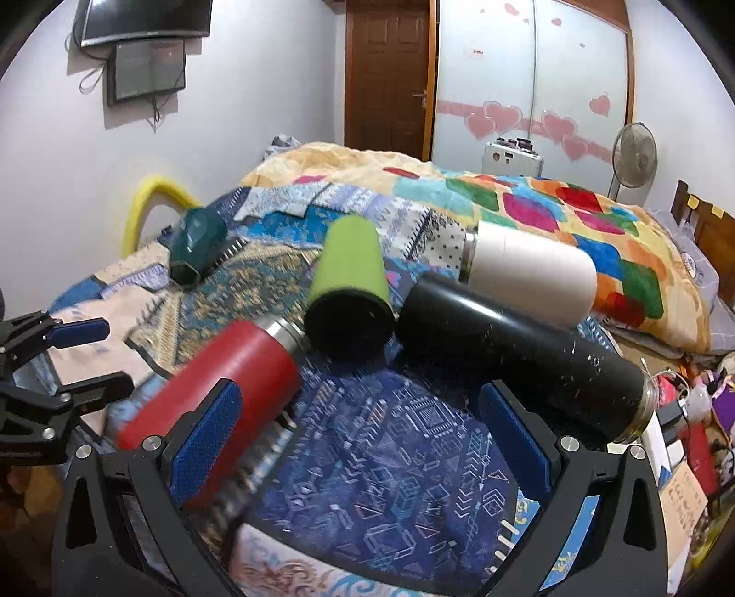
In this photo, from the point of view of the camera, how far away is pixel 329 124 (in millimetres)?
2341

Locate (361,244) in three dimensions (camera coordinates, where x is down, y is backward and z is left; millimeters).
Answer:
(-53, -249, -2)

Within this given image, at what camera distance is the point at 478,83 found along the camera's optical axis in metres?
1.383

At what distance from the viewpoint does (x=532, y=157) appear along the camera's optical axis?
1268 millimetres

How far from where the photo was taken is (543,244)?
217mm

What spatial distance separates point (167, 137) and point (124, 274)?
983mm

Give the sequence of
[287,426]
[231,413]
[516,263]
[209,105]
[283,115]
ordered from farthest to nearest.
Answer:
[283,115] > [209,105] > [516,263] > [287,426] > [231,413]

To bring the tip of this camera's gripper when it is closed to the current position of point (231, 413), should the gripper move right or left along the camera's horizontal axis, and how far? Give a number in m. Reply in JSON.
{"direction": "left", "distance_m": 0.052}

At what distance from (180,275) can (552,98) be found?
7.399 feet

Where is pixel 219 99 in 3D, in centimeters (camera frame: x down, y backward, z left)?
(-113.9, -112.6, 77.7)

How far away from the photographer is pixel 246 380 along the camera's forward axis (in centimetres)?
13.8

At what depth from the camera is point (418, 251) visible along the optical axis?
1.693ft

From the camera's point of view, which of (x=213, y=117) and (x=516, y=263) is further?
(x=213, y=117)

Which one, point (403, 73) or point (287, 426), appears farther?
point (403, 73)

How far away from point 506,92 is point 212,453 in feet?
7.325

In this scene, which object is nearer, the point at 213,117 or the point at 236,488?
the point at 236,488

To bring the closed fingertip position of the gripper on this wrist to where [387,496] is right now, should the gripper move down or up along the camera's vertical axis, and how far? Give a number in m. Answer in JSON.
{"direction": "down", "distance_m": 0.069}

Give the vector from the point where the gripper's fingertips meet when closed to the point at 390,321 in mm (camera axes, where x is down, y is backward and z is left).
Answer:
(-25, -63, -20)

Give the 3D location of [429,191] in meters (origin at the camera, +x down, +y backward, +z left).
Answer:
(-0.246, -0.571, -0.153)

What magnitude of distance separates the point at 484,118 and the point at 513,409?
2132 mm

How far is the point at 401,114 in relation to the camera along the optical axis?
2.201 meters

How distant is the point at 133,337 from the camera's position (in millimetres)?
219

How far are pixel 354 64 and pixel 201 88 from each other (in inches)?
69.12

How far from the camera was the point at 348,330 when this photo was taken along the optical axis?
197mm

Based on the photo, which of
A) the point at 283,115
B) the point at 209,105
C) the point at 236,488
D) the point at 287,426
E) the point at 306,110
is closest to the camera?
the point at 236,488

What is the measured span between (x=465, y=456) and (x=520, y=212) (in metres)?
0.650

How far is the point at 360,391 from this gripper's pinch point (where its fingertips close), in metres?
0.067
